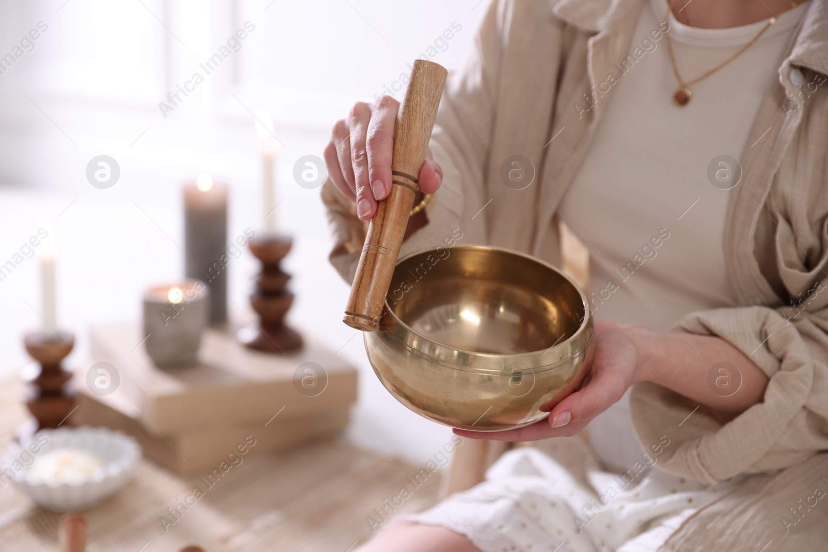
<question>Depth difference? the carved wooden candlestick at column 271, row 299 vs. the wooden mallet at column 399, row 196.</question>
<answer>about 43.1 centimetres</answer>
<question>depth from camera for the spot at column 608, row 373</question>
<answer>about 79.8 centimetres</answer>
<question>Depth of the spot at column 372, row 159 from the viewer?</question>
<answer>about 79.1 centimetres</answer>
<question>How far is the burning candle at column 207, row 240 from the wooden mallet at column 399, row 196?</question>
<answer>about 49.4 centimetres</answer>
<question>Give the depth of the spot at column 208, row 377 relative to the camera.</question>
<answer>about 114.1 centimetres</answer>
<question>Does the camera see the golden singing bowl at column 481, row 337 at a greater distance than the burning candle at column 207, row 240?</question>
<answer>nope</answer>
